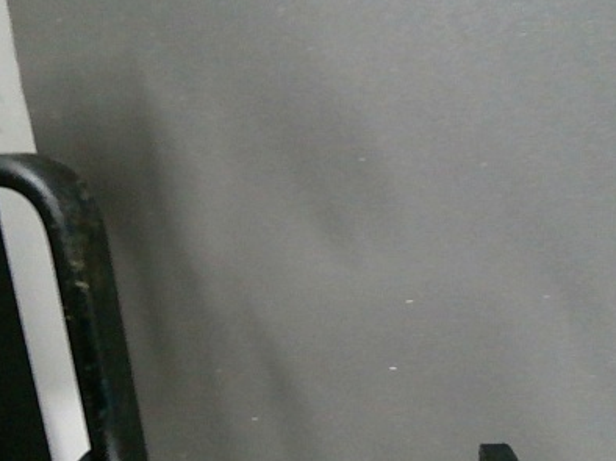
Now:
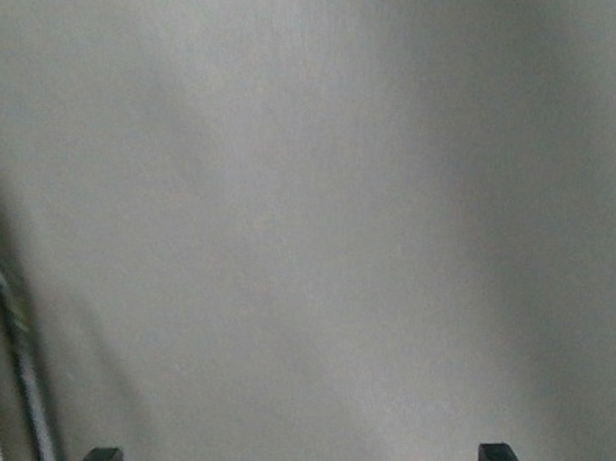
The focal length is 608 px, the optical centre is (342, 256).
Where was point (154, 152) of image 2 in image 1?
[539, 15]
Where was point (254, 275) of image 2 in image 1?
out of view
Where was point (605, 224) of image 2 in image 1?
out of view
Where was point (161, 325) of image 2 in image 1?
[534, 251]
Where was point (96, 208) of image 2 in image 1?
[459, 95]
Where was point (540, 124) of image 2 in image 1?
out of view
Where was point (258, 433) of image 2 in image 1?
out of view
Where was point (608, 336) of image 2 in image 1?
out of view
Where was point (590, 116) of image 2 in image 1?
out of view
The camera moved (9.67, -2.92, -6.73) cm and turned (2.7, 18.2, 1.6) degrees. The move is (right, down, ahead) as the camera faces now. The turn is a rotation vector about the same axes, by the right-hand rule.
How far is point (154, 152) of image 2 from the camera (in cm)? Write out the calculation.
Match in image 1: (539, 15)
Lens distortion: small
With the camera's turn undone = (539, 15) rotated by (-2.7, -18.2, -1.6) degrees = (332, 56)
Parallax in x = 332 − 154 = 178 px
Pixels from centre = 332 − 342 = -10 px
Depth = (focal length × move right − pixels from centre × move ahead) ÷ parallax = (608 × 9.67 − (-10) × (-6.73)) ÷ 178 = (5879.36 − 67.3) ÷ 178 = 5812.06 ÷ 178 = 32.7 cm
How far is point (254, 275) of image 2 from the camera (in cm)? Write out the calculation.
Match in image 1: out of view, so can't triangulate
Depth by eye ≈ 33.7 cm
